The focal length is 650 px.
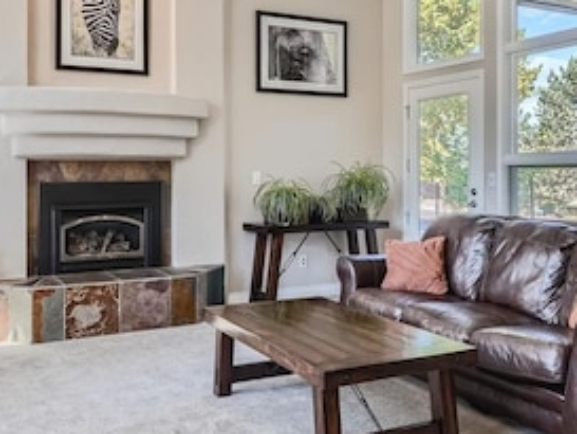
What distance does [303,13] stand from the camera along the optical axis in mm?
5983

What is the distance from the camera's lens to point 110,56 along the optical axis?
5.10m

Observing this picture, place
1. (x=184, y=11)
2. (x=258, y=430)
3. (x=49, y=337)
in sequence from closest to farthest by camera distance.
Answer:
(x=258, y=430) → (x=49, y=337) → (x=184, y=11)

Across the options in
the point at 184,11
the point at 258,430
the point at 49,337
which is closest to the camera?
the point at 258,430

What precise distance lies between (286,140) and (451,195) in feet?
5.11

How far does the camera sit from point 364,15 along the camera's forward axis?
6326 millimetres

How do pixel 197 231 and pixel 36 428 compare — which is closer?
pixel 36 428

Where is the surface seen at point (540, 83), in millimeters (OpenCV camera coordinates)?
(1926, -1032, 4985)

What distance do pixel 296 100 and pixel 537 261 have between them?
10.3 feet

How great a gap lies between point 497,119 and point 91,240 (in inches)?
133

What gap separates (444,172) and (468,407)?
9.76 feet

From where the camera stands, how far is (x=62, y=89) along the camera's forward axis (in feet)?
15.1

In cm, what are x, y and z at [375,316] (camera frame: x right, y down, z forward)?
(42, 48, 323)

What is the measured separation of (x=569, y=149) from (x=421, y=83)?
1634 mm

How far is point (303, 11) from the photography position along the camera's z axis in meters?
5.99

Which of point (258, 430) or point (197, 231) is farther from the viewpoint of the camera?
point (197, 231)

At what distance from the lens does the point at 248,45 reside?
18.8ft

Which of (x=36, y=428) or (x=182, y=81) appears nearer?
(x=36, y=428)

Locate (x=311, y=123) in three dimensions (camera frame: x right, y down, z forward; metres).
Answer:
(0.21, -0.89, 6.11)

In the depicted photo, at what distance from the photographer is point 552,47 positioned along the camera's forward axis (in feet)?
15.9

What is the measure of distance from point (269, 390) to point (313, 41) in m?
3.69

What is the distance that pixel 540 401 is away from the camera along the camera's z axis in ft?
9.10

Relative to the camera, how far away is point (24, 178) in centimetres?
476
